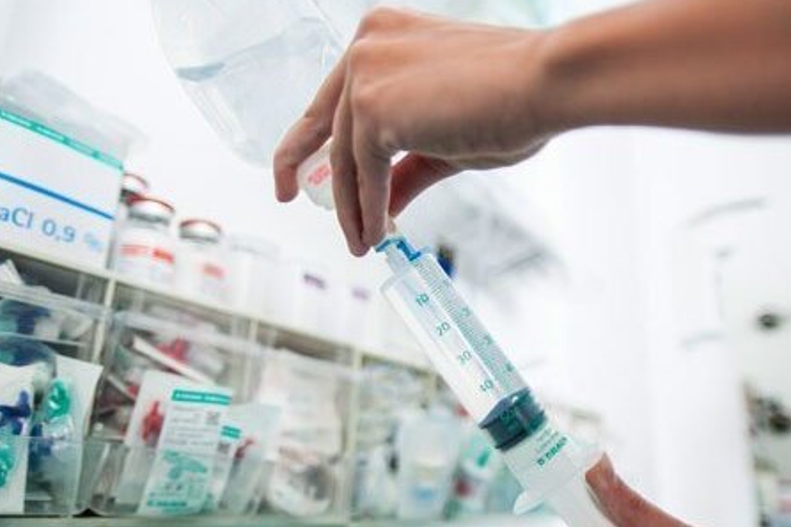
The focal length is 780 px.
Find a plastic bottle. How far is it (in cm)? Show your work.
Pixel: (201, 259)
Edge pixels: (195, 219), (206, 298)
Apparent size = sqrt((206 - 195)^2 + (298 - 219)^2) = 80 px
Actual size ≈ 6.8 cm
Depth = focal length * actual size / apparent size = 780 * 6.8 / 80 = 66.3 cm
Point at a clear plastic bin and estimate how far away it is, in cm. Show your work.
Pixel: (155, 488)
Edge pixels: (82, 478), (261, 487)
Apparent size = sqrt((261 - 82)^2 + (487 - 478)^2) = 179 px
Actual size ≈ 13.0 cm
Depth = focal length * actual size / apparent size = 780 * 13.0 / 179 = 56.6 cm
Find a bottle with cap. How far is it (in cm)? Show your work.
Pixel: (146, 242)
Edge pixels: (146, 281), (148, 196)
Apparent size = sqrt((148 - 146)^2 + (281 - 196)^2) = 85 px
Actual size ≈ 6.7 cm
Depth = focal length * actual size / apparent size = 780 * 6.7 / 85 = 61.5 cm
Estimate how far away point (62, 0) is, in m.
0.67
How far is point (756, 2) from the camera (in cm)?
29.8
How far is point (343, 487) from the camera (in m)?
0.71
